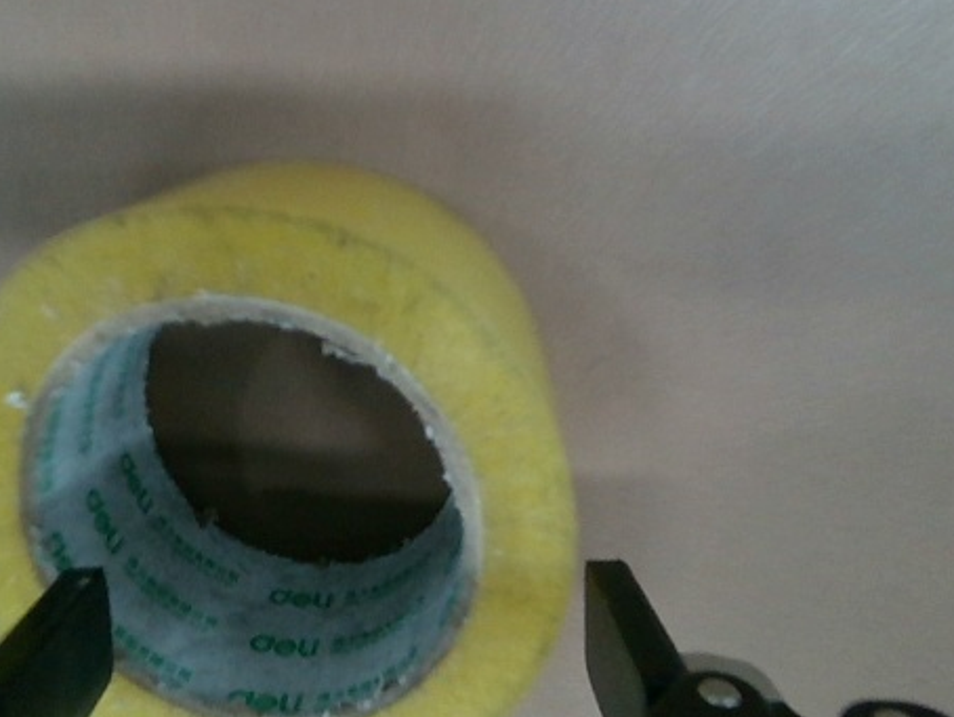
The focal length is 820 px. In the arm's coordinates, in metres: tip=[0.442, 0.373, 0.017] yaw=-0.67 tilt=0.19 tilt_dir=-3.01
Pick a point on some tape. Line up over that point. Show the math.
Tape: pixel (267, 667)
Spot straight below the gripper: (360, 539)
Offset right in the picture ~ -0.013 m
Offset up in the picture ~ -0.011 m
Picture right, in the arm's axes = (cos(yaw), sin(yaw)) = (cos(-0.67), sin(-0.67)) = (0.784, -0.621)
Picture up, in the arm's axes = (-sin(yaw), cos(yaw)) = (0.621, 0.784)
Move = offset right * picture right + offset up * picture up = -0.013 * (0.784, -0.621) + (-0.011) * (0.621, 0.784) = (-0.017, -0.001) m
Goal = tip + move = (0.442, 0.373) + (-0.017, -0.001) = (0.425, 0.372) m
Distance to move = sqrt((-0.017)**2 + (-0.001)**2) = 0.017 m
Already lined up (within 0.02 m)? 0.017 < 0.02, so yes
